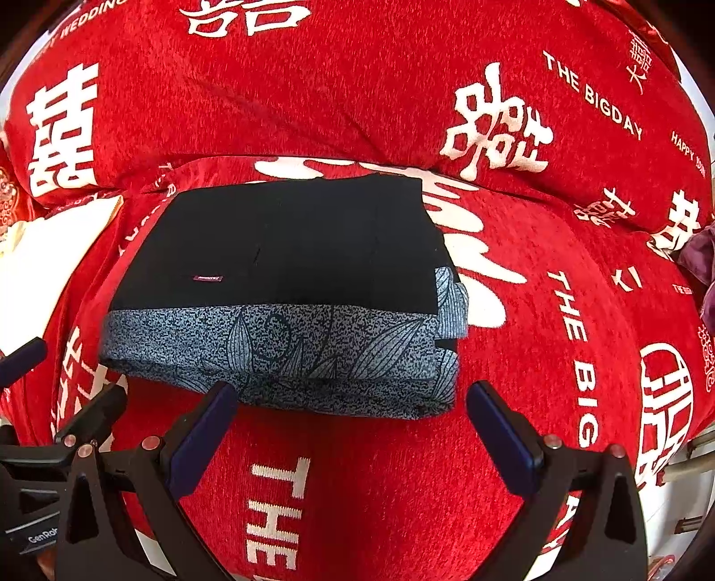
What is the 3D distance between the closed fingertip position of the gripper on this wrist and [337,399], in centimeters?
4.8

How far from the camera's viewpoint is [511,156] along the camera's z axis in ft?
1.047

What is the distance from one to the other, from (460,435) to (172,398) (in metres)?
0.226

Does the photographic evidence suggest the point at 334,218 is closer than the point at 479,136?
Yes

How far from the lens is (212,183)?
351mm

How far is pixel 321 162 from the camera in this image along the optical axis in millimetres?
382

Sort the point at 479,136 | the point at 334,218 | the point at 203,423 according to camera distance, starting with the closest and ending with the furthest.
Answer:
the point at 203,423 < the point at 334,218 < the point at 479,136

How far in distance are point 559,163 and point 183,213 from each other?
1.738 feet

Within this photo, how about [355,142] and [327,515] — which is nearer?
[327,515]

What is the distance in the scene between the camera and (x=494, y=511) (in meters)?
0.141

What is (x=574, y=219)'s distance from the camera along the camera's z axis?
36.8 centimetres

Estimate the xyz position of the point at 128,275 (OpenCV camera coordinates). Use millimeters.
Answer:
(-198, -25, 185)

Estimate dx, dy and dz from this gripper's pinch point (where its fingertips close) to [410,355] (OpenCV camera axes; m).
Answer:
(0.031, -0.009, 0.014)

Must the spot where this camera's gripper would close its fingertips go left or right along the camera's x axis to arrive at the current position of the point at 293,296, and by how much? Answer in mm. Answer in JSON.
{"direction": "left", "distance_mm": 35}

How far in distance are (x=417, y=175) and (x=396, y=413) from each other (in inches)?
13.82

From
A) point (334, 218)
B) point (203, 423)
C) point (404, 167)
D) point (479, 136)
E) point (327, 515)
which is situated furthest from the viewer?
point (404, 167)

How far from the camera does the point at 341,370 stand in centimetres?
14.4

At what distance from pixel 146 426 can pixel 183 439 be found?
0.162 metres

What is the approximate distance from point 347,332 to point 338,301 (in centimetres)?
2.1

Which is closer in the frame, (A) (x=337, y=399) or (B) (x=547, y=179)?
(A) (x=337, y=399)

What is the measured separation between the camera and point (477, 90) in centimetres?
26.4

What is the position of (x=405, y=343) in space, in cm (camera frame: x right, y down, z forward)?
(3.0, 2.1, 14.5)

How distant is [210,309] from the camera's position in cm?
15.3

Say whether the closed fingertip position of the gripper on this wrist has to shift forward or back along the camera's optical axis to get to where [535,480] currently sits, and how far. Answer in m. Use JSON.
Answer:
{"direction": "back", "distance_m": 0.076}

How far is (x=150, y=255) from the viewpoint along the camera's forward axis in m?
0.196

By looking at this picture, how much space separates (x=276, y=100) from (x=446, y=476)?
0.456 metres

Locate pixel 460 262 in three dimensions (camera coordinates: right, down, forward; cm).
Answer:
(11.3, -4.3, 26.6)
